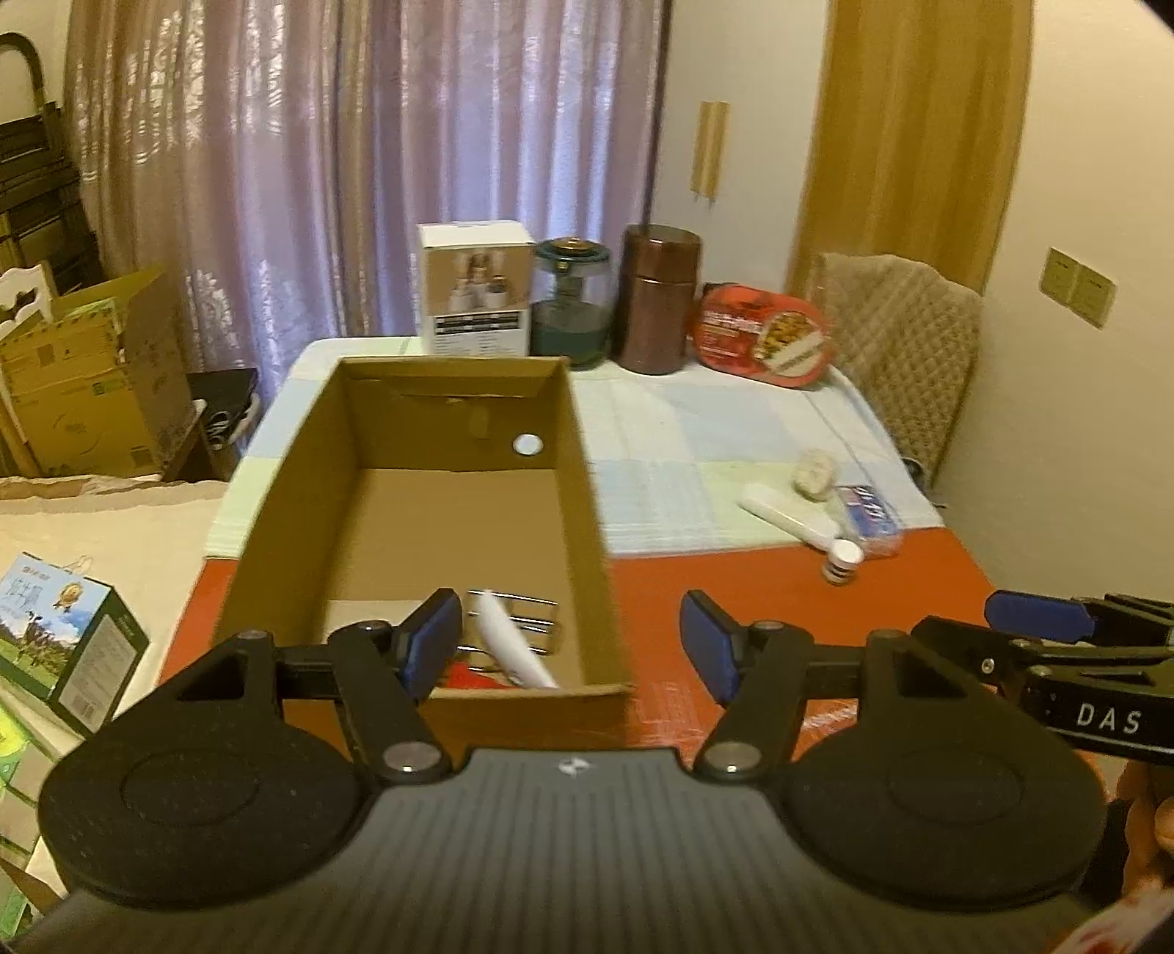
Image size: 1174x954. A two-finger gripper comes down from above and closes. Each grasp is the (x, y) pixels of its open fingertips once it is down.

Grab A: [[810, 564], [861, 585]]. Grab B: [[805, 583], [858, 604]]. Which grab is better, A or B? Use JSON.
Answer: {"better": "A", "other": "misses"}

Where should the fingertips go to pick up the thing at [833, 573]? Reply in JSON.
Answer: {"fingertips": [[814, 555], [861, 583]]}

